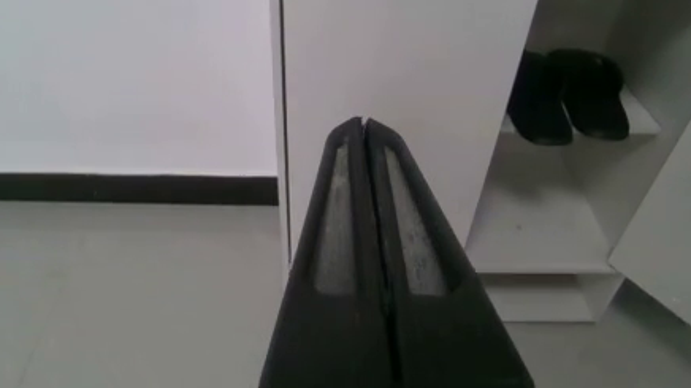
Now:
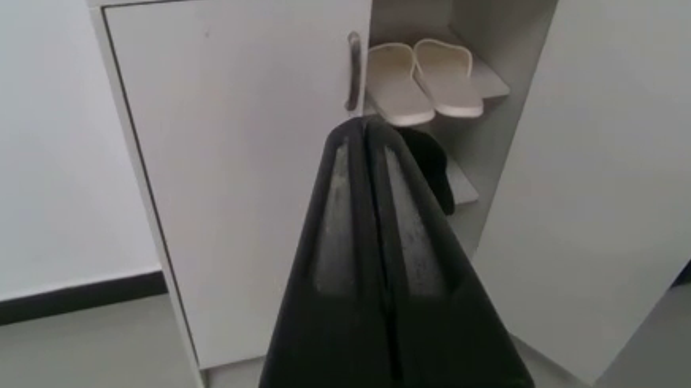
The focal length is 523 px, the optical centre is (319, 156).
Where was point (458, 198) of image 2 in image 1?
[635, 127]
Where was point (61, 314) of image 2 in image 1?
[159, 204]
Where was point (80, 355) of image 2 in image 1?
[170, 245]
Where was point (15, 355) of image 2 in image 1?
[110, 231]
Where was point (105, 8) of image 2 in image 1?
out of view
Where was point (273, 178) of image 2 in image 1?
[429, 14]
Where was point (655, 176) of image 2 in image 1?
out of view
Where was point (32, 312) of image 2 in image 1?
[133, 195]
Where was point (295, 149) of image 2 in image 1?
out of view
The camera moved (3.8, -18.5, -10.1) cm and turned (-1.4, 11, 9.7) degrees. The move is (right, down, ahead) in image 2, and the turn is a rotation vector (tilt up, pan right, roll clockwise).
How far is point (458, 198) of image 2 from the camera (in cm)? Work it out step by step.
Match in image 1: (635, 127)
Lens distortion: small
Corrected for the turn = (635, 127) rotated by (1.4, -11, -9.7) degrees = (503, 77)
Parallax in y = 77 - 198 = -121 px
Pixels from centre = 77 - 156 = -79 px
Depth = (focal length · move down - pixels from centre · move ahead) / parallax = (523 · (-18.5) - (-79) · (-10.1)) / (-121) = (-9675.5 - 797.9) / (-121) = -10473.4 / (-121) = 86.6 cm
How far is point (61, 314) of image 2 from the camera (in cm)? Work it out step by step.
Match in image 1: (159, 204)
Lens distortion: small
Corrected for the turn = (159, 204) rotated by (1.4, -11, -9.7) degrees = (52, 232)
Parallax in y = 232 - 314 = -82 px
Pixels from centre = 232 - 156 = 76 px
Depth = (focal length · move down - pixels from centre · move ahead) / parallax = (523 · (-18.5) - 76 · (-10.1)) / (-82) = (-9675.5 - (-767.6)) / (-82) = -8907.9 / (-82) = 108.6 cm
